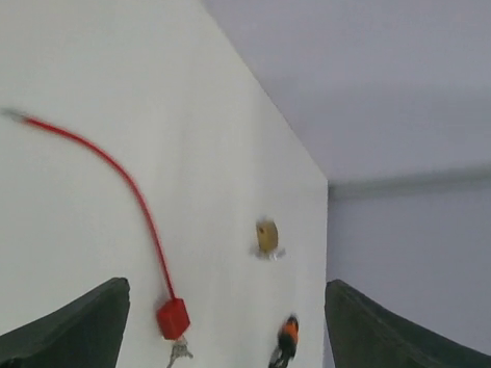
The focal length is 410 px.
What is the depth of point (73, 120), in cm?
33.2
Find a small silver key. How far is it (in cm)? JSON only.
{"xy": [180, 348], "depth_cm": 43.7}
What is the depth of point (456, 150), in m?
0.815
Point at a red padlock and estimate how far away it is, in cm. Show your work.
Location: (173, 315)
Edges: (167, 301), (178, 338)
Span in pixels = sqrt((178 - 167)^2 + (338 - 301)^2) = 39 px
Real span ≈ 3.9 cm
Distance from the camera = focal length * real span / span in pixels = 410 * 3.9 / 39 = 41.0 cm
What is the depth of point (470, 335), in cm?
82.3
